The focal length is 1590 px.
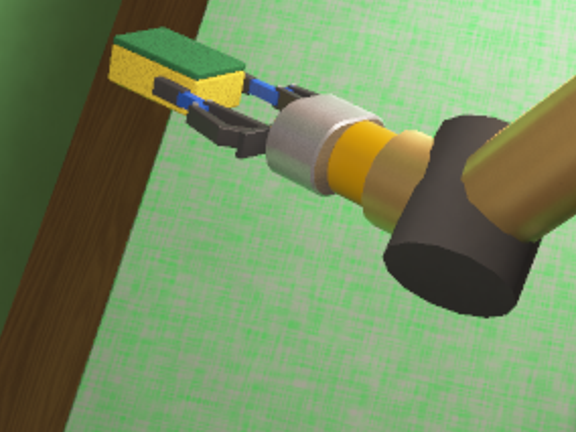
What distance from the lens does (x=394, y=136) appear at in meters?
1.09

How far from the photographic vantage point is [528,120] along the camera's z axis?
99.6cm

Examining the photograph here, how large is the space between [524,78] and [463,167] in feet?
1.82

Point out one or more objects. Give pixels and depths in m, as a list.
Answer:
- sponge (175,65): 1.198 m

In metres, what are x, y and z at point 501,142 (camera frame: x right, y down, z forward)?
(0.136, -0.046, 1.011)

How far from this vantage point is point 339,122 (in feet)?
3.65

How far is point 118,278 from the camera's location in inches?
58.68

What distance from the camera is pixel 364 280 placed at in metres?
1.48

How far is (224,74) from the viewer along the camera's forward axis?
1211mm

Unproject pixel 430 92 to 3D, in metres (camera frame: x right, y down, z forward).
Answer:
(0.140, -0.121, 1.569)

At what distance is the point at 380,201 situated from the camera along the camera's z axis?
3.542ft

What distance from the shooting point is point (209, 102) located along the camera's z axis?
1.16 meters
